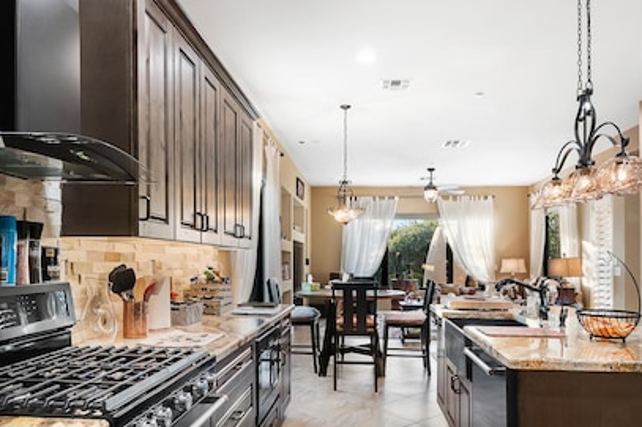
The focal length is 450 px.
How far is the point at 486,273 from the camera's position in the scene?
9074mm

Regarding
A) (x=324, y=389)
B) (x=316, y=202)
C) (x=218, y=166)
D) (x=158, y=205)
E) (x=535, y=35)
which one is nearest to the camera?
(x=158, y=205)

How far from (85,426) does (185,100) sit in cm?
179

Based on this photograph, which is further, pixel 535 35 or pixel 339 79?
pixel 339 79

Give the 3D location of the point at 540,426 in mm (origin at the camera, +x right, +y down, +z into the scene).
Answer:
(867, 842, 1673)

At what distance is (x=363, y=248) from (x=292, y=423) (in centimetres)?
617

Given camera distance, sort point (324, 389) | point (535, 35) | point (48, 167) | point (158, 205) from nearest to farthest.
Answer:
point (48, 167) → point (158, 205) → point (535, 35) → point (324, 389)

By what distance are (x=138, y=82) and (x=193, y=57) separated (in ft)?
2.34

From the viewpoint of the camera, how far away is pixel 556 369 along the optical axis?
5.32ft

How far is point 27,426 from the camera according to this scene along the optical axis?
38.4 inches

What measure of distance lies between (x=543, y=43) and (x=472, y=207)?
606cm

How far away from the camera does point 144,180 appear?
1894 millimetres

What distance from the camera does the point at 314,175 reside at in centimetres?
861

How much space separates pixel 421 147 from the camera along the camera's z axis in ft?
21.7

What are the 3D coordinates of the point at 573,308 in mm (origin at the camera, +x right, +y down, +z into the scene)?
(1988, 751, 3428)

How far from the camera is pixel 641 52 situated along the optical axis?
3729 millimetres

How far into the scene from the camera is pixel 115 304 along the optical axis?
2221 mm

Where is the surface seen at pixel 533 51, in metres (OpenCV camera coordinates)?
(1.70, -1.27, 3.70)

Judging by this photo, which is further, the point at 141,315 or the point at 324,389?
the point at 324,389

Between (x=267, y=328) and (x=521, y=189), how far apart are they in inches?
324

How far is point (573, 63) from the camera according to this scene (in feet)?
12.9

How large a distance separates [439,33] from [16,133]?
299cm
